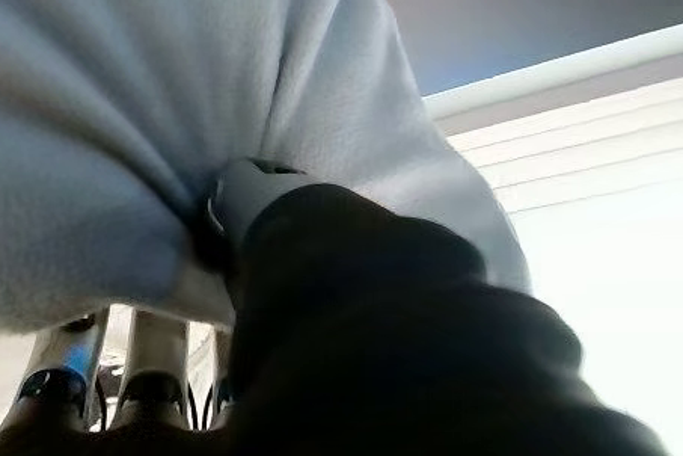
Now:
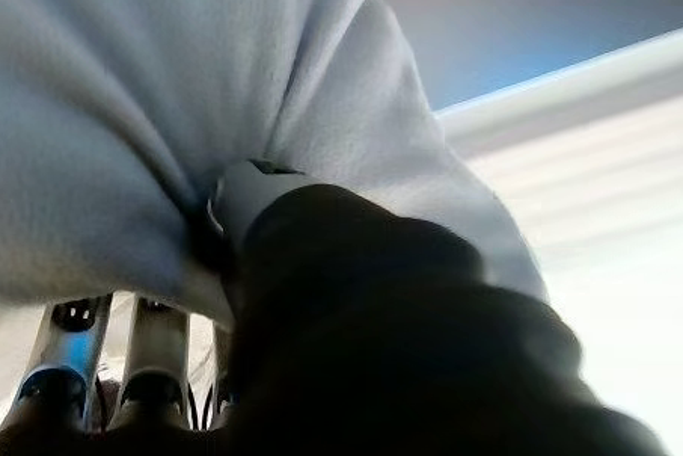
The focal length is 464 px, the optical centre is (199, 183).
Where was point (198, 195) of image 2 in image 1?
moved
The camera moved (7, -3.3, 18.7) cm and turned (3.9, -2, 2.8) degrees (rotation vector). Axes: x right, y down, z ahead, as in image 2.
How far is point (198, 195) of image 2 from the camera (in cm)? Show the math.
Match in image 1: it moved, so can't triangulate
Depth ≈ 11.0 cm
